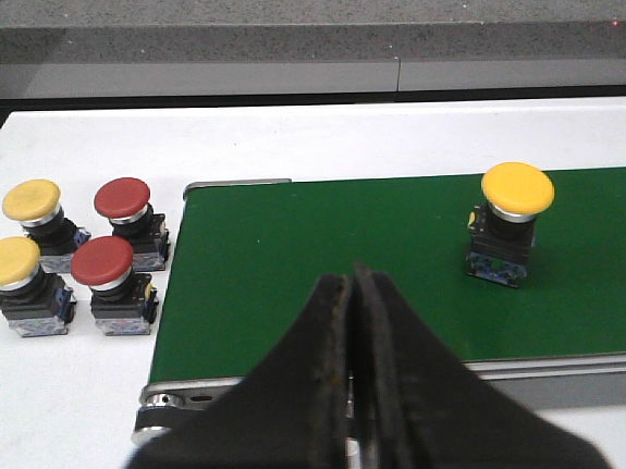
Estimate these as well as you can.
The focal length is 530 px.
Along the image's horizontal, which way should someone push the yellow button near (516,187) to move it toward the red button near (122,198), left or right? left
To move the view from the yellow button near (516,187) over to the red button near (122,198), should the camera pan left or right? left
